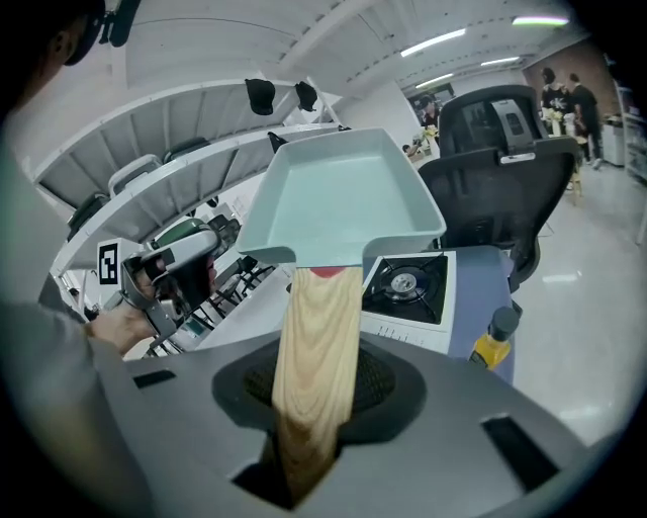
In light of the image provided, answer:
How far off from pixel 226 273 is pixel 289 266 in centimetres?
82.0

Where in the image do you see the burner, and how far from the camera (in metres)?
(404, 283), 0.380 metres

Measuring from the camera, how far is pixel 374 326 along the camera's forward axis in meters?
0.33

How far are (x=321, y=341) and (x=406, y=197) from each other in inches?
5.95

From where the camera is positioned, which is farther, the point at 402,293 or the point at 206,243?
the point at 402,293

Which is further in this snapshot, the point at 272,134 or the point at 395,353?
the point at 272,134

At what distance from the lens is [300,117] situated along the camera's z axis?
1.35 metres

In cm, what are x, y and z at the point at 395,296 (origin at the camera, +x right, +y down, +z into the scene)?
(18.2, 10.3, 36.3)

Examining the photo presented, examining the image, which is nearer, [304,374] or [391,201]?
[304,374]

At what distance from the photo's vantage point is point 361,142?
0.575 ft

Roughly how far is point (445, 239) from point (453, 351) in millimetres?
472

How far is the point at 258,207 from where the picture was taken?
0.483 ft

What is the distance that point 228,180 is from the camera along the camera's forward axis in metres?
0.95

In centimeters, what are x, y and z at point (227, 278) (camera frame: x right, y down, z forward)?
(-86.7, 19.9, 123.1)

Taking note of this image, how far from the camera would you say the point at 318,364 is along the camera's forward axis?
0.229 feet

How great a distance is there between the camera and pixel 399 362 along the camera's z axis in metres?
0.06

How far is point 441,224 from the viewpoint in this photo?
103 millimetres

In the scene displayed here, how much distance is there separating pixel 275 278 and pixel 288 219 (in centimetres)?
101.4
